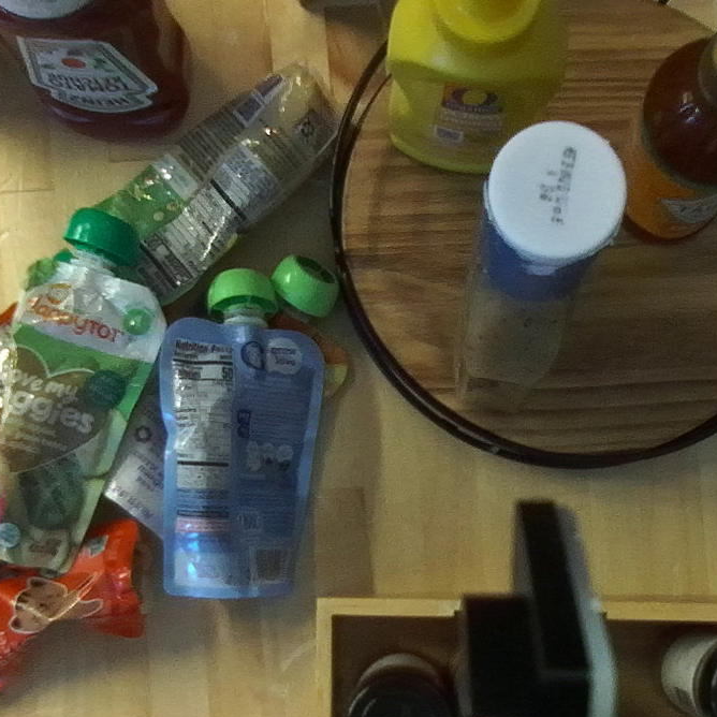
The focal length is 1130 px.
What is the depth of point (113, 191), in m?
0.559
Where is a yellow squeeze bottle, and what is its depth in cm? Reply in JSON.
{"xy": [477, 63], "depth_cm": 42.1}
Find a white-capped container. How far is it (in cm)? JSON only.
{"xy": [549, 213], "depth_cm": 33.2}
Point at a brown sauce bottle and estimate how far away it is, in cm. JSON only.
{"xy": [712, 121], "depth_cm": 41.6}
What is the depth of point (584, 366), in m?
0.539
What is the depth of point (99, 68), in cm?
47.6
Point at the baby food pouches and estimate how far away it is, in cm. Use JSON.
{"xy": [236, 472], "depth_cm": 52.0}
